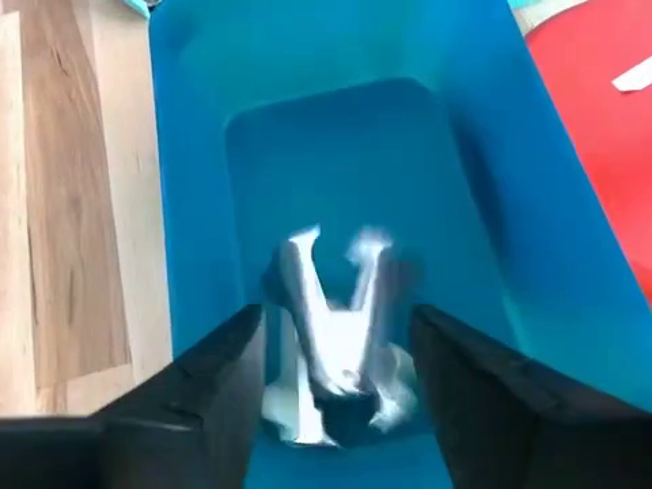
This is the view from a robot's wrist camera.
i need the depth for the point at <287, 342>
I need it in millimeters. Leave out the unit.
172
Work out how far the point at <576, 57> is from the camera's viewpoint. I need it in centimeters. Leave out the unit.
19.4
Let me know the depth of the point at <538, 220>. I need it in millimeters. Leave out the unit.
157
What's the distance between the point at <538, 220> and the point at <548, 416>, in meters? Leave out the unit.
0.112
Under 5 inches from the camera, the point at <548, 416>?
yes
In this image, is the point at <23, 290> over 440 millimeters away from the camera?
no
